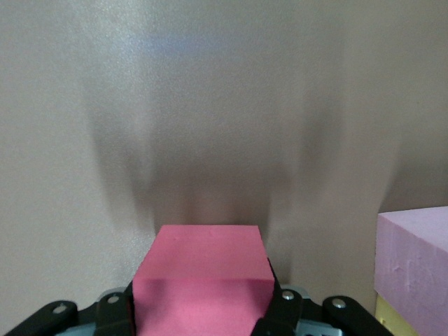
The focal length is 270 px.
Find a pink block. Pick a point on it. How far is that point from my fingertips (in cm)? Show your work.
Where the fingertips would meet: at (207, 267), depth ≈ 16.4 cm
Pink block: at (203, 283), depth ≈ 11.0 cm
Ahead = object depth - fingertip depth = 11.0 - 16.4 = -5.4 cm
Right of the fingertips ≈ 0.2 cm
Down from the fingertips ≈ -1.3 cm
Straight-line distance = sqrt(ahead^2 + right^2 + down^2) = sqrt((-5.4)^2 + 0.2^2 + (-1.3)^2) = 5.6 cm
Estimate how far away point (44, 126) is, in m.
0.148
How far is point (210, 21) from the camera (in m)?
0.147
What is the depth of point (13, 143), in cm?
14.8
